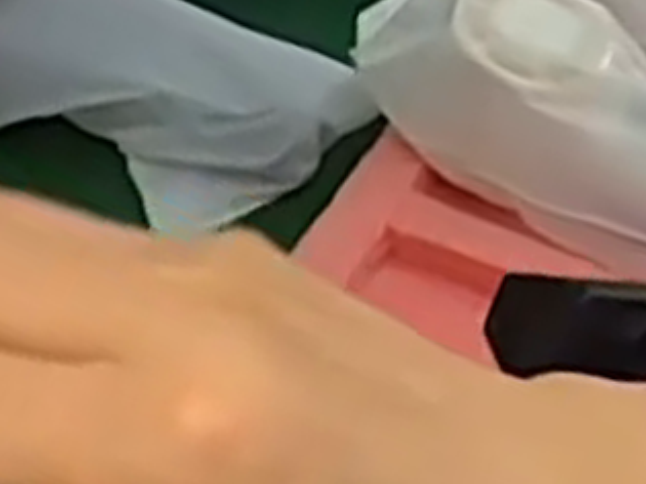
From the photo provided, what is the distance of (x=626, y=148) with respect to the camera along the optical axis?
1.600 feet

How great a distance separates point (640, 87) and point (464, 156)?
6.2 cm

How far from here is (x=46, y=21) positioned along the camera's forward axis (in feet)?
1.804

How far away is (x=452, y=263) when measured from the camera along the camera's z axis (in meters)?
0.509

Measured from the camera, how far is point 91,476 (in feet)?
0.739

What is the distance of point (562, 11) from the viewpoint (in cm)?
50.5

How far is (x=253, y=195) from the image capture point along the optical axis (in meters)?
0.564

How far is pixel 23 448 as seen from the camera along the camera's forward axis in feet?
0.735

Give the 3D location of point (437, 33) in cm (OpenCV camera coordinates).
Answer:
(3.7, -6.7, 50.8)

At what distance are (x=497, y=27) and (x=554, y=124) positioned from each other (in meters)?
0.036

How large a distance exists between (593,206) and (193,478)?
0.292 meters

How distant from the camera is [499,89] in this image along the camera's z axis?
0.494 metres

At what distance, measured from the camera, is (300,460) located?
0.233 meters

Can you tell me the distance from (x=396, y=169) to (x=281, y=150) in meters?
0.043

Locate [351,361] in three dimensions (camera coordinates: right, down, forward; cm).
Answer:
(0.5, 1.9, 26.2)

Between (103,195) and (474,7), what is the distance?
160mm

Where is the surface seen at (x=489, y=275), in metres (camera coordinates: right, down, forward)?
(0.053, 0.011, 0.505)
